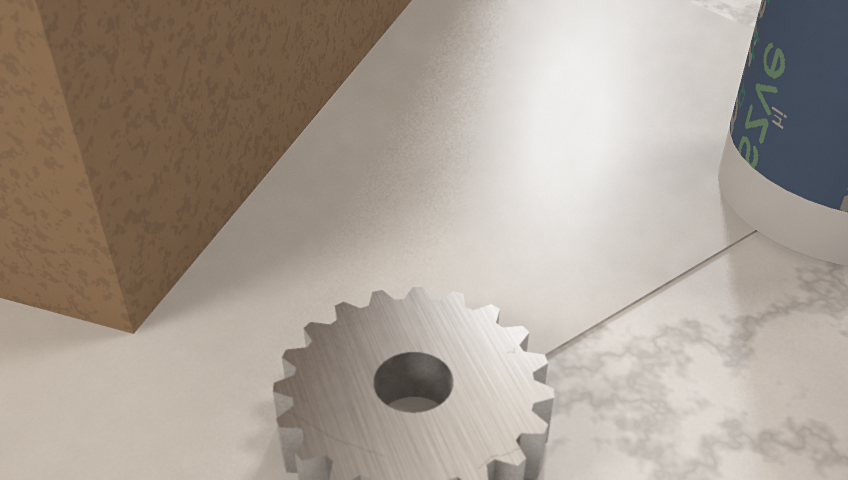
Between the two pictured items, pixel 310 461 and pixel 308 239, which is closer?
pixel 310 461

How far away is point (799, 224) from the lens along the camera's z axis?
0.692 feet

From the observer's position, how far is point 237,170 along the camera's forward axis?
224 millimetres

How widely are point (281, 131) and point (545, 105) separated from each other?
81mm

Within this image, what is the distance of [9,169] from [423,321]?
0.087 m

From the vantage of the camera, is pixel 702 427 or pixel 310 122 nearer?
pixel 702 427

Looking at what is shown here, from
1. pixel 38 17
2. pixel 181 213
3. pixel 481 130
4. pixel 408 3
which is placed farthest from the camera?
pixel 408 3

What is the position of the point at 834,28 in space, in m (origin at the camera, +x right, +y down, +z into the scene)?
(0.086, -0.044, 0.184)

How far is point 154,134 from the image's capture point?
0.185 meters

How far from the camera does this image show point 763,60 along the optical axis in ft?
0.675

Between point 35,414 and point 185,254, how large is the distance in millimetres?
49

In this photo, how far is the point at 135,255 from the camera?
18.8 centimetres

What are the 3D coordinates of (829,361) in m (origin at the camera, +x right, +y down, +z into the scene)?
(0.087, 0.026, 0.189)

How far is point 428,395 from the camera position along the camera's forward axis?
0.585 ft

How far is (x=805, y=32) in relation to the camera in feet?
0.624

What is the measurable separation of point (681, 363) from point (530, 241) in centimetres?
4.9

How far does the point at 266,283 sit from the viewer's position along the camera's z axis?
20.6 centimetres
